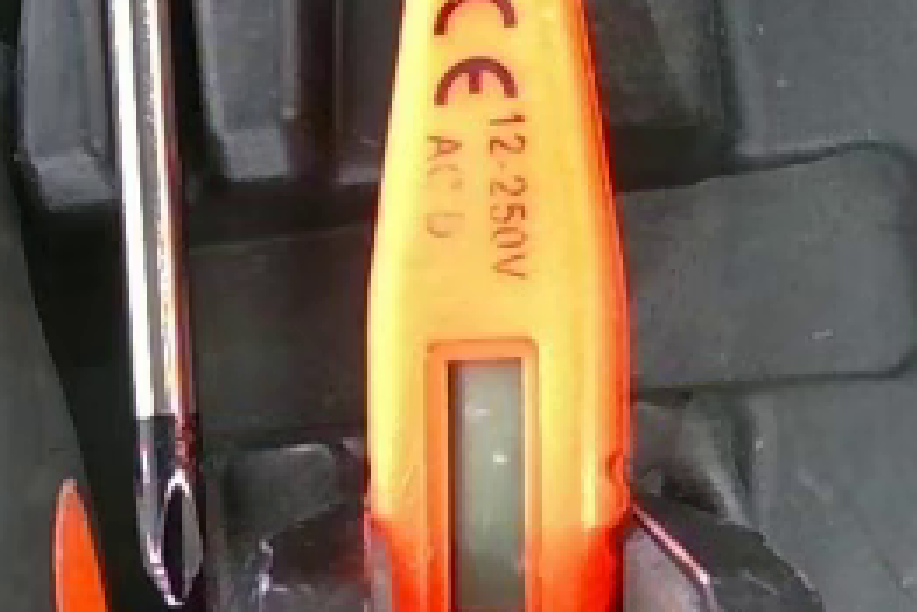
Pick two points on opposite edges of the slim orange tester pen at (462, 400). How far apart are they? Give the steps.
Actual size ≈ 1.8 cm
Edge pixels: (365, 400), (631, 400)
Size in pixels = 631 - 365 = 266 px
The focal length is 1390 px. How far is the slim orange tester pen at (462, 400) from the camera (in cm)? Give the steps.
Distance from the camera = focal length * actual size / size in pixels = 1390 * 1.8 / 266 = 9.4 cm
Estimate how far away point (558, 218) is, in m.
0.092
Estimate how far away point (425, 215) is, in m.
0.094
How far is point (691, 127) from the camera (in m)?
0.105
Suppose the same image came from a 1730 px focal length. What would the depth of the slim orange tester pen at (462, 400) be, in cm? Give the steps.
Distance from the camera = focal length * actual size / size in pixels = 1730 * 1.8 / 266 = 11.7 cm
